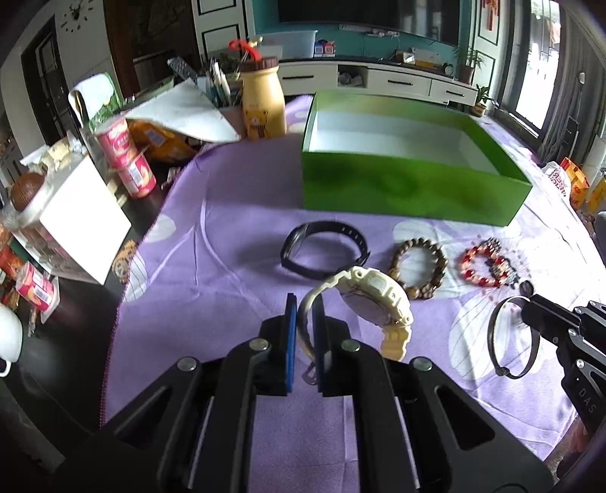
The picture puts the surface at 380,373 at a depth of 6 cm.
The surface at 377,311 appears at a camera distance of 12 cm.
In this image, the depth of the surface at 219,297 is roughly 19 cm.
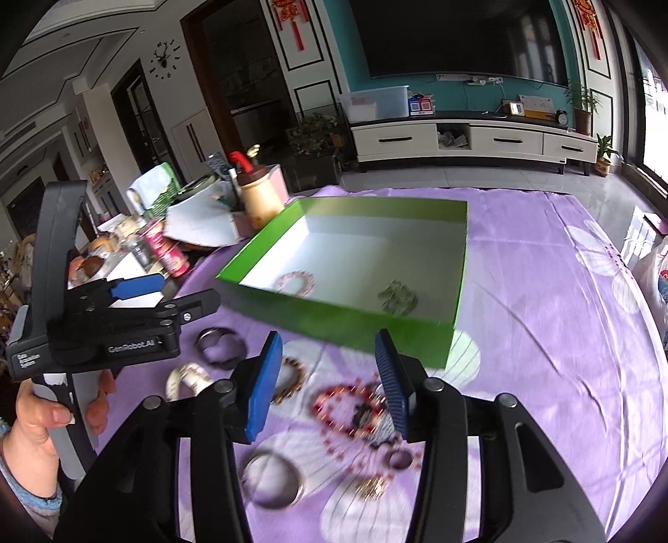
The picture puts the surface at 163,295 at a depth of 45 cm.
The surface at 110,301 appears at a camera distance of 16 cm.
In this image, the depth of the surface at 236,205 is roughly 51 cm.
